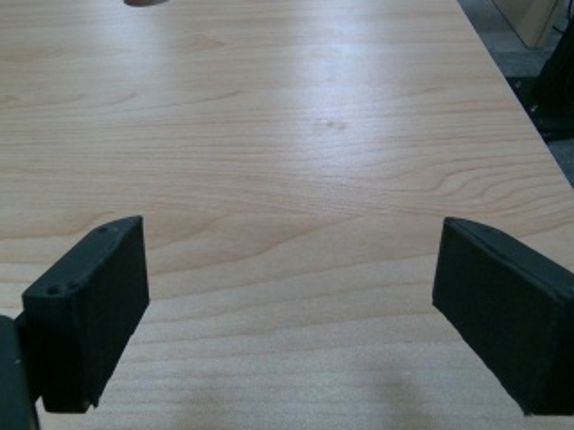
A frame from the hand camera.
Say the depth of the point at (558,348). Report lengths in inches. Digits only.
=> 2.6
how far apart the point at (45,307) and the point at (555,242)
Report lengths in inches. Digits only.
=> 6.7
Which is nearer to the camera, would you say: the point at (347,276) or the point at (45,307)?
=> point at (45,307)
